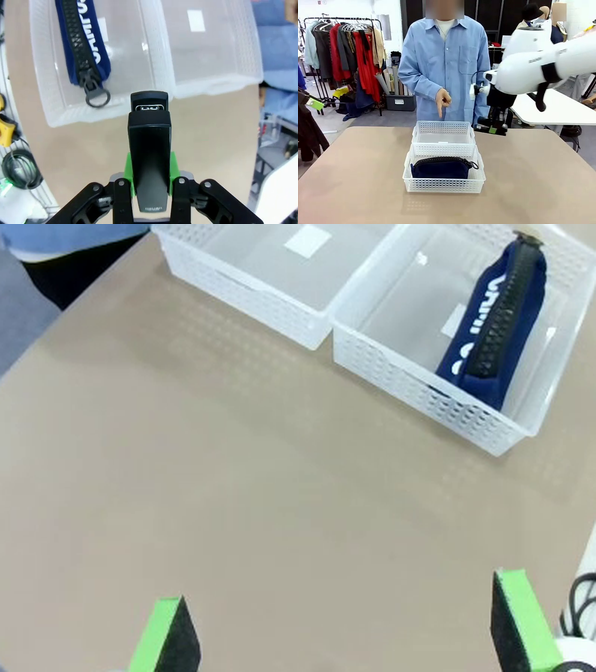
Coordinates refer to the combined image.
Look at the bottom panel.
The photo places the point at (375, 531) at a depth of 0.477 m.
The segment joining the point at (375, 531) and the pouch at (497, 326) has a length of 0.218 m.
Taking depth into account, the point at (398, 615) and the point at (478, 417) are 0.189 m apart.
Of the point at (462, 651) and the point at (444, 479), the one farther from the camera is the point at (444, 479).
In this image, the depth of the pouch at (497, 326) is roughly 0.471 m.
